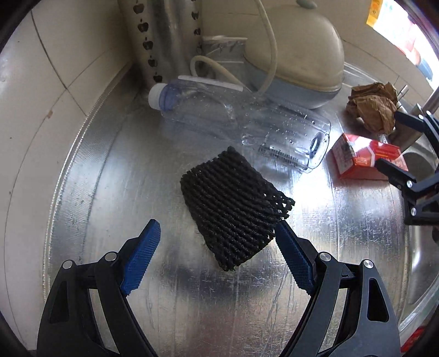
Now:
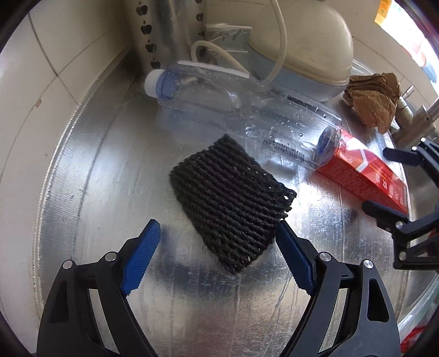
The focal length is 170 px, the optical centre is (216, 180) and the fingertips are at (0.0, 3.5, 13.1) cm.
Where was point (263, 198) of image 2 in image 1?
[260, 205]
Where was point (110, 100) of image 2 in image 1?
[117, 112]
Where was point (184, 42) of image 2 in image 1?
[183, 56]
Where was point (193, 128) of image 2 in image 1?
[194, 138]
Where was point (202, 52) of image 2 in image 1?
[200, 65]
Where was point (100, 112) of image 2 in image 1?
[107, 123]
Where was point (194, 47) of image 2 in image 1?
[193, 62]
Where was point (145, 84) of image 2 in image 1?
[148, 97]
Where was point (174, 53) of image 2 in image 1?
[175, 67]
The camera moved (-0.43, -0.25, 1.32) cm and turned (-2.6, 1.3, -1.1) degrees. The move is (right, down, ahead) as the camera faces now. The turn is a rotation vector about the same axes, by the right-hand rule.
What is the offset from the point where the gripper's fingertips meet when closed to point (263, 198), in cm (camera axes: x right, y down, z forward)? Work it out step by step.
Match in image 1: (260, 205)
Lens distortion: small
With the camera's turn undone = (260, 205) rotated by (2.6, -1.3, 1.1) degrees = (255, 198)
Shift in x = 255 − 263 = -8 px, too small to triangulate
Estimated depth ≈ 11.9 cm
Right of the camera = (x − centre x) × depth ÷ focal length = (263 − 216) × 11.9 ÷ 170 = 3.3 cm
Down from the camera = (y − centre y) × depth ÷ focal length = (198 − 180) × 11.9 ÷ 170 = 1.3 cm
From the fingertips = (right, down, depth) − fingertips = (3.3, 1.3, 11.9) − (0.0, 3.5, 13.1) = (3.3, -2.2, -1.2) cm
Between the fingers? no
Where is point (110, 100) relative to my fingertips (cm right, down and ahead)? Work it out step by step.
Match in image 1: (117, 112)
Lens distortion: too large to triangulate
Estimated depth ≈ 16.1 cm
Right of the camera ≈ -12.9 cm
Down from the camera ≈ -9.6 cm
From the fingertips = (right, down, depth) − fingertips = (-12.9, -9.6, 16.1) − (0.0, 3.5, 13.1) = (-12.9, -13.1, 3.0) cm
Between the fingers? no
